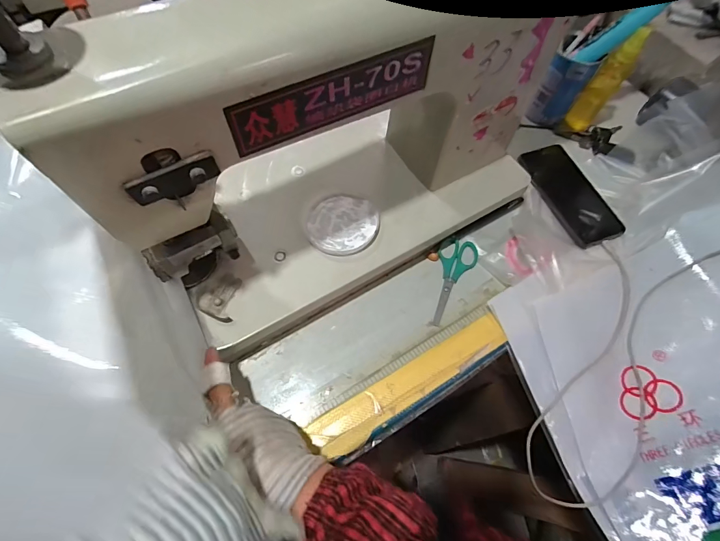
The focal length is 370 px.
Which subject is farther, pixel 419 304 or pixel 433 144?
pixel 419 304

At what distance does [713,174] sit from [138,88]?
0.648 metres

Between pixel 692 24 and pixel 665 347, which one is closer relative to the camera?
pixel 665 347

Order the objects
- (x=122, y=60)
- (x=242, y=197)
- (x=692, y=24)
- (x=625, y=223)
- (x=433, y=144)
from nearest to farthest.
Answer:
(x=122, y=60) < (x=433, y=144) < (x=242, y=197) < (x=625, y=223) < (x=692, y=24)

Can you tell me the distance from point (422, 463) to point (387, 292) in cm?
84.1

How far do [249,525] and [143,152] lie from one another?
0.772ft

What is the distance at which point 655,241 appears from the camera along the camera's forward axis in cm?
51.1

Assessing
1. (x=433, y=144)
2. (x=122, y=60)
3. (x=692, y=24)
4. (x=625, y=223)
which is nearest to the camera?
(x=122, y=60)

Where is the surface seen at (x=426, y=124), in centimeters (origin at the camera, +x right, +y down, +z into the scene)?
(7.5, -16.5, 41.9)

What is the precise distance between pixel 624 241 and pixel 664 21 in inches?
16.66

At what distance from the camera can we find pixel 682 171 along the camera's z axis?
0.488 metres

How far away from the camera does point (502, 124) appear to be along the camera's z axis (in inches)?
17.02

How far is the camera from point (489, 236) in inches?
20.02

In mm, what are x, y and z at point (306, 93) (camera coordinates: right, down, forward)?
(-37, -123, 258)

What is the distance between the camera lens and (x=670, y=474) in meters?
0.451

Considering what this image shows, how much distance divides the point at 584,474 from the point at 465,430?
0.354 metres

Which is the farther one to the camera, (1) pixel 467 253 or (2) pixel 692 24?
(2) pixel 692 24

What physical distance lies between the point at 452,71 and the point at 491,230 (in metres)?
0.251

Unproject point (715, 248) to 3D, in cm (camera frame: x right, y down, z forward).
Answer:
(45.8, -2.8, 47.8)

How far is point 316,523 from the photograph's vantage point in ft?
0.846

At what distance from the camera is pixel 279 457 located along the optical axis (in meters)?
0.294

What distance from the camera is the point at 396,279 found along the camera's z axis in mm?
481

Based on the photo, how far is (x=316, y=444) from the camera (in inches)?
15.45
